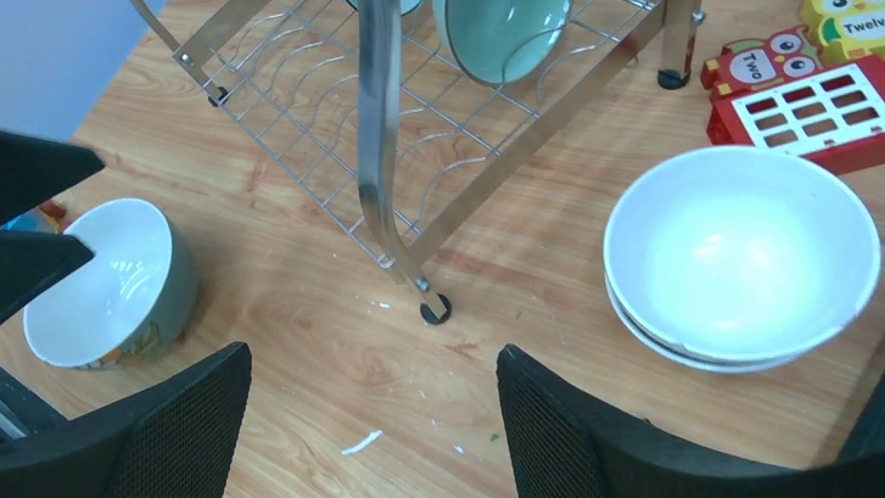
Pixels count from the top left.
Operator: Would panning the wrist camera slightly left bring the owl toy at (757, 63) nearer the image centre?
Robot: no
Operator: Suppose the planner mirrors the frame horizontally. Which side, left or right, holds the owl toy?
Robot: left
